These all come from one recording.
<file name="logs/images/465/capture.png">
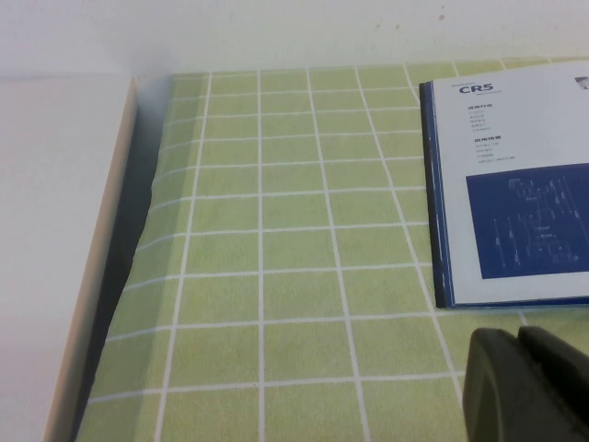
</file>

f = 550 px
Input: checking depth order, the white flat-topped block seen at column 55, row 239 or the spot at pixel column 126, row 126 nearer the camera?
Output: The white flat-topped block seen at column 55, row 239 sits closer.
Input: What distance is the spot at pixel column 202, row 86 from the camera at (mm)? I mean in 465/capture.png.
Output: It's 587 mm away.
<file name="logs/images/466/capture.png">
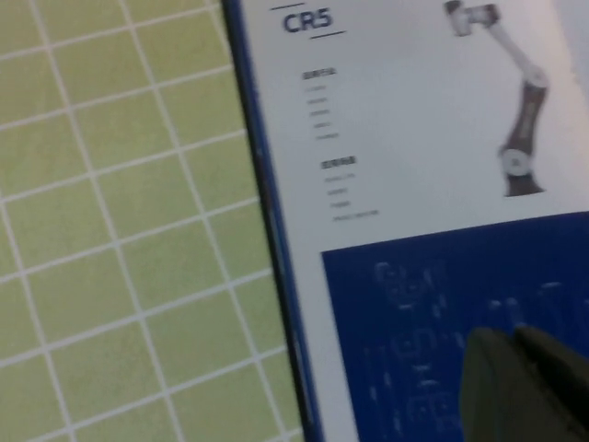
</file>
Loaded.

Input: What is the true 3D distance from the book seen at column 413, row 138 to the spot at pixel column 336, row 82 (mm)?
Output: About 62 mm.
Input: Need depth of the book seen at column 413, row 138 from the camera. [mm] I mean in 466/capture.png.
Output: Depth: 353 mm.
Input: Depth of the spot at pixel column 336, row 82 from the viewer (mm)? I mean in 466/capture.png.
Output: Its depth is about 360 mm.
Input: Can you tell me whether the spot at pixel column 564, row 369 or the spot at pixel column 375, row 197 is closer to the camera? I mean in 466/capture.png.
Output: It's the spot at pixel column 564, row 369.
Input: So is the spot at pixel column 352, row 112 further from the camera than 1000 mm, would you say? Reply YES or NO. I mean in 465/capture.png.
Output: NO
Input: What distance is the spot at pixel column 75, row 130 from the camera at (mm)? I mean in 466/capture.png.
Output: It's about 352 mm away.
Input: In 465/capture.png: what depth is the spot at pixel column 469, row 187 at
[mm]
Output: The camera is 427 mm from the spot at pixel column 469, row 187.
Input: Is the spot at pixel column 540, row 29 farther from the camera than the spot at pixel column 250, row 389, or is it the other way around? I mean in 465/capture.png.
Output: The spot at pixel column 540, row 29, it's more distant.
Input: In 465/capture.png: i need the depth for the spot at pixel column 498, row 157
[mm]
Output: Its depth is about 446 mm.
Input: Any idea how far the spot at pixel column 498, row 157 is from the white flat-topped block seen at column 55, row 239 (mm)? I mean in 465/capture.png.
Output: Estimated: 345 mm.
